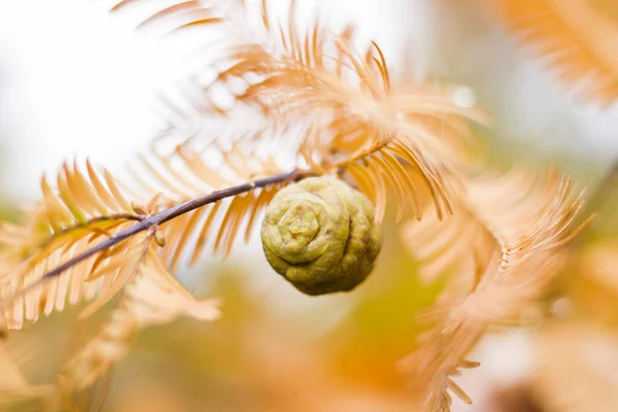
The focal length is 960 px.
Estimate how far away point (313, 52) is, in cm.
16.9
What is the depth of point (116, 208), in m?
0.157
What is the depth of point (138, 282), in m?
0.142
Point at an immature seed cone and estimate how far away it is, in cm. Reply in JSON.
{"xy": [321, 236], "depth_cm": 15.4}
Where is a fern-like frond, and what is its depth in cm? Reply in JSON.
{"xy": [488, 266], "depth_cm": 15.3}
